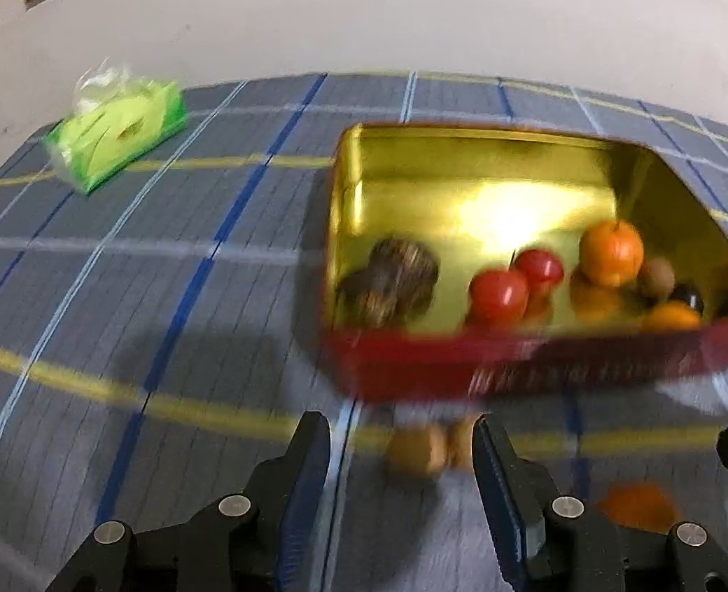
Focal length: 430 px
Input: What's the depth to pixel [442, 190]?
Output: 11.7 inches
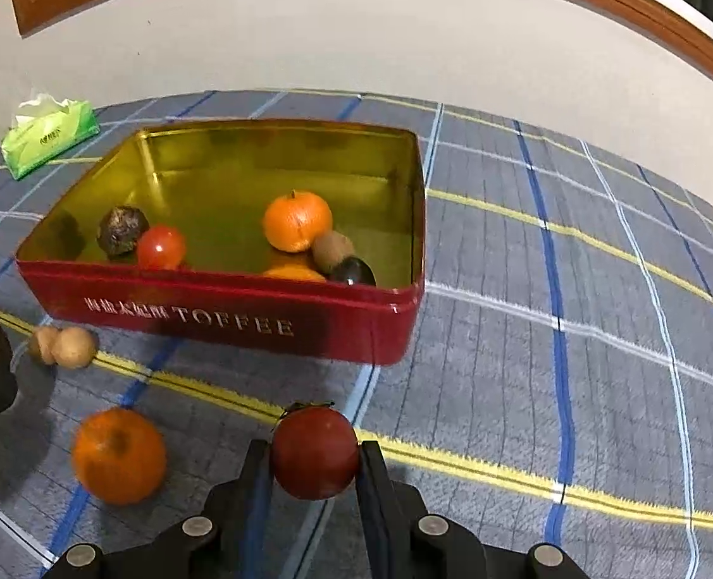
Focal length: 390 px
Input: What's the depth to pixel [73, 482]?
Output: 5.1 inches
